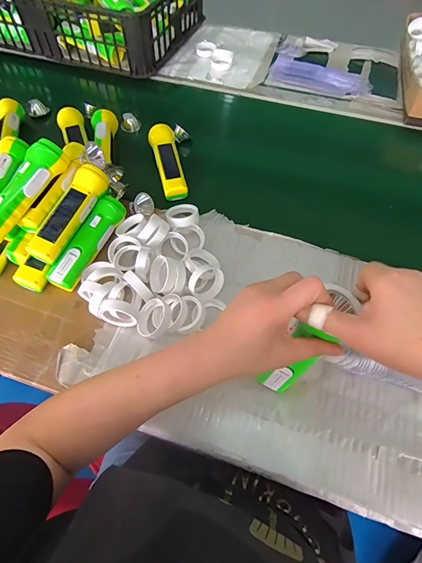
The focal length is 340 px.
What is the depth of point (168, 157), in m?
0.616
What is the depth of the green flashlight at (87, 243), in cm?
53.4
